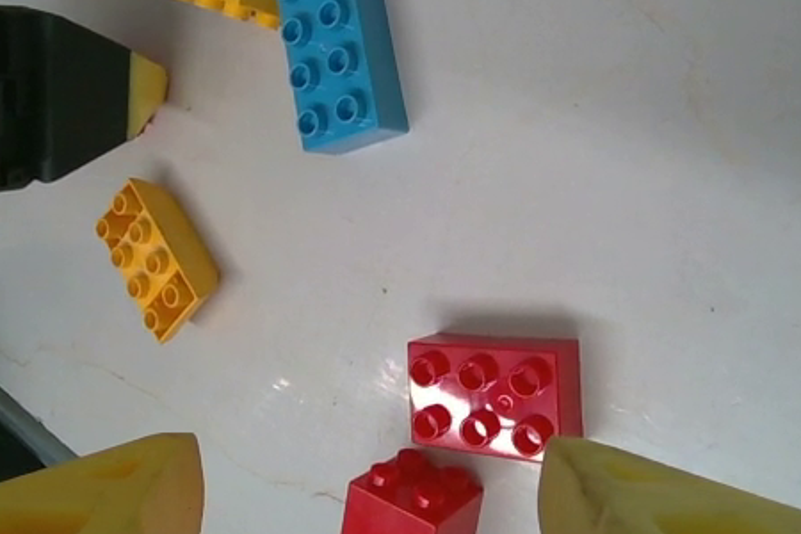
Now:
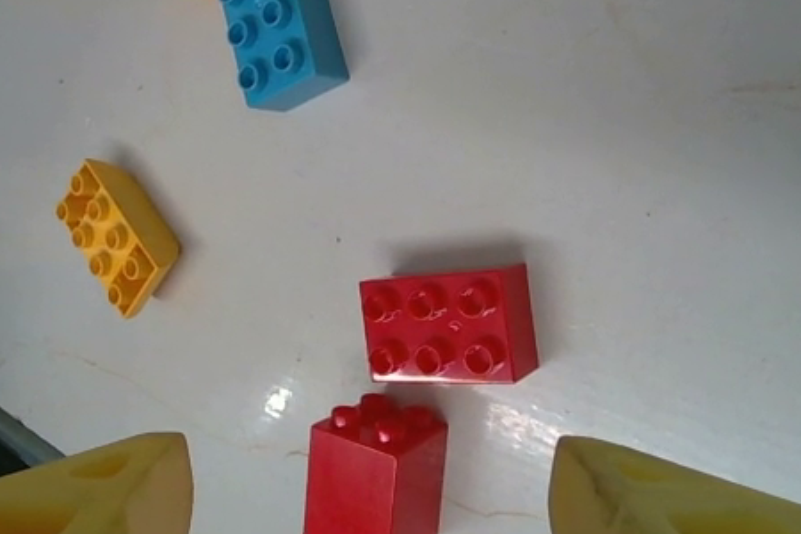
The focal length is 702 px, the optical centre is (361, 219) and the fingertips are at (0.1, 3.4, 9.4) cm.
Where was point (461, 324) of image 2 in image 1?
[512, 400]
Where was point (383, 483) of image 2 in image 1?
out of view
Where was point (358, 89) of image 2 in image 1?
[418, 142]
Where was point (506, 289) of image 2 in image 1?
[560, 370]
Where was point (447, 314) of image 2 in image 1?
[498, 387]
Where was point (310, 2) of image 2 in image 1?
[375, 50]
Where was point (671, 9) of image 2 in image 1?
[756, 107]
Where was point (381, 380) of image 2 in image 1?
[423, 442]
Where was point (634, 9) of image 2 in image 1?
[716, 101]
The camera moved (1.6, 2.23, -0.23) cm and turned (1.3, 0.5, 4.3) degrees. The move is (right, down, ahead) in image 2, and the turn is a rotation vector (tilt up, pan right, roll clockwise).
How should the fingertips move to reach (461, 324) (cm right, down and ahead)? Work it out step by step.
Match in image 1: (512, 400)
Lens distortion: small
Corrected for the turn = (512, 400) rotated by (-1.3, -0.5, -4.3) degrees = (520, 405)
Parallax in y = 405 - 324 = 81 px
Pixels from centre = 405 - 219 = 186 px
Depth = (focal length × move down - pixels from centre × move ahead) / parallax = (702 × 2.23 - 186 × (-0.23)) / 81 = (1565.46 - (-42.78)) / 81 = 1608.24 / 81 = 19.9 cm
Right of the camera = (x - centre x) × depth / focal length = (461 - 361) × 19.9 / 702 = 2.8 cm
Down from the camera = (y - centre y) × depth / focal length = (324 - 219) × 19.9 / 702 = 3.0 cm
From the fingertips = (right, down, depth) - fingertips = (2.8, 3.0, 19.9) - (0.1, 3.4, 9.4) = (2.7, -0.4, 10.5) cm
Would the fingertips close on that exact spot? no
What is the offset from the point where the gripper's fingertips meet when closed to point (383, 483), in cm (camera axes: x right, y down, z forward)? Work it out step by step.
Match in image 1: out of view, so can't triangulate
Estimated depth ≈ 20.1 cm
Right of the camera = (x - centre x) × depth / focal length = (383 - 361) × 20.1 / 702 = 0.6 cm
Down from the camera = (y - centre y) × depth / focal length = (483 - 219) × 20.1 / 702 = 7.6 cm
From the fingertips = (right, down, depth) - fingertips = (0.6, 7.6, 20.1) - (0.1, 3.4, 9.4) = (0.5, 4.2, 10.7) cm
Would the fingertips close on that exact spot? no
